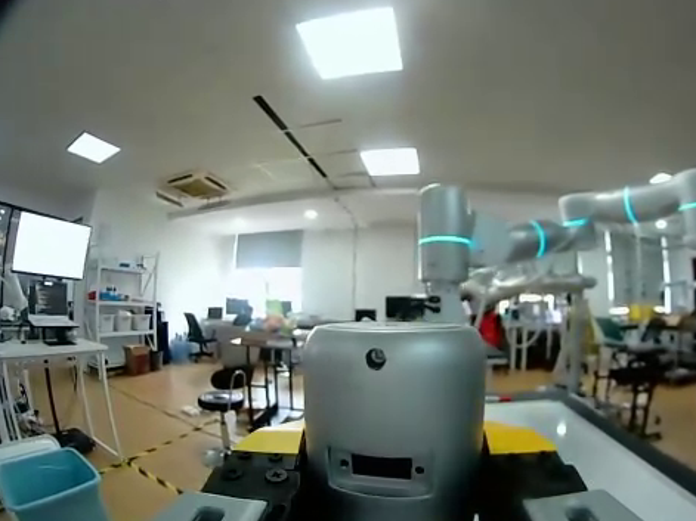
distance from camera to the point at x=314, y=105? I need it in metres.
The camera is 2.41 m from the point at x=314, y=105.

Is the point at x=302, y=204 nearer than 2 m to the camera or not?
No

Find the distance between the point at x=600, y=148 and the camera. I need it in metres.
Its depth is about 2.30 m.

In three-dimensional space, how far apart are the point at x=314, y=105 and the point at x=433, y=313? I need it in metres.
~2.39 m

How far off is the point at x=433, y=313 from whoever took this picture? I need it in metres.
Roughly 0.54 m from the viewpoint.

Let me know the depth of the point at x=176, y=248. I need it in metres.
Depth: 5.00 m.

